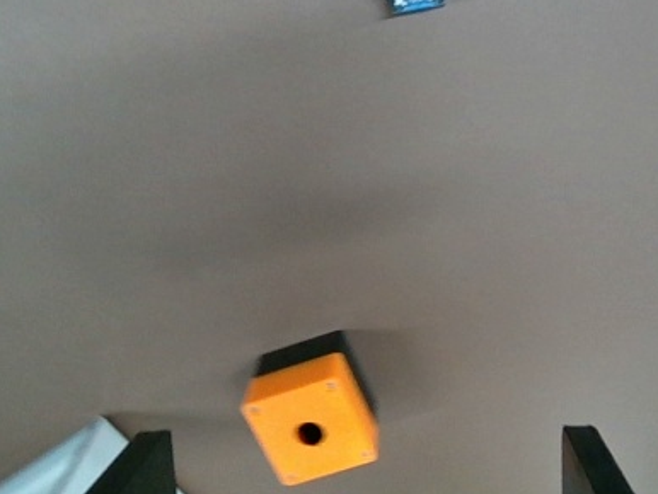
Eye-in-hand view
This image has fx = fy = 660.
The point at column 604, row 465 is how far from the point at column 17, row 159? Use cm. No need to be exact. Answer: ~46 cm
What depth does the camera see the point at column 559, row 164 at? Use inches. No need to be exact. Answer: ~18 in
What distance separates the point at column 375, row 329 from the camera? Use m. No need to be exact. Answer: ~0.51 m
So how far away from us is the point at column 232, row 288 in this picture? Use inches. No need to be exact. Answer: ~20 in
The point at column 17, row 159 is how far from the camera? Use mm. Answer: ~483 mm
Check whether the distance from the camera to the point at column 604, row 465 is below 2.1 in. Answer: no
